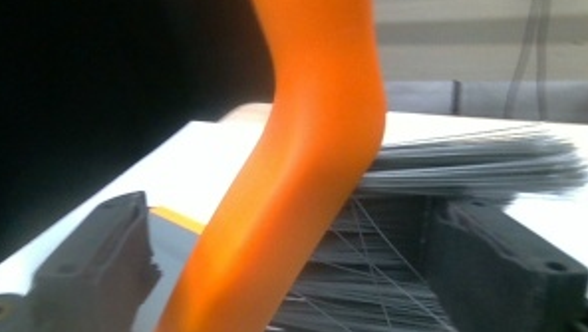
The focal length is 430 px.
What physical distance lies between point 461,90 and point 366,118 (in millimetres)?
1897

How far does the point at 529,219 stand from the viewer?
0.31 meters

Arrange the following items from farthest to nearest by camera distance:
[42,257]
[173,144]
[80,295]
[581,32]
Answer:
1. [581,32]
2. [173,144]
3. [42,257]
4. [80,295]

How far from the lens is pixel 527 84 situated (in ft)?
4.42

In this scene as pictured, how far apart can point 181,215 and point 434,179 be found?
0.32 meters

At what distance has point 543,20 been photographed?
4.116 feet

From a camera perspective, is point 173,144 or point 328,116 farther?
point 173,144

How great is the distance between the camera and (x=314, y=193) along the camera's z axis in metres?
0.07

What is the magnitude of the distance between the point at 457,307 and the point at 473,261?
1.2 cm

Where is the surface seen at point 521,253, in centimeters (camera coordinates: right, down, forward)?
(3.7, 1.5, 7.5)

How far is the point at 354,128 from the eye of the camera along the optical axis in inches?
2.95

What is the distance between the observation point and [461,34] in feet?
4.48

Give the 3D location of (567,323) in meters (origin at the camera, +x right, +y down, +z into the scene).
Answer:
(0.043, 0.025, 0.072)

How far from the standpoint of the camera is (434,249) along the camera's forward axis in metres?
0.10

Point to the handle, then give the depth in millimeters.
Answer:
(294, 201), 74 millimeters

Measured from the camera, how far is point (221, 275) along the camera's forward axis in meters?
0.07

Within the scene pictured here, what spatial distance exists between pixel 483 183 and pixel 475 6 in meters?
1.38

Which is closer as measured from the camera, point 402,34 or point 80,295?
point 80,295
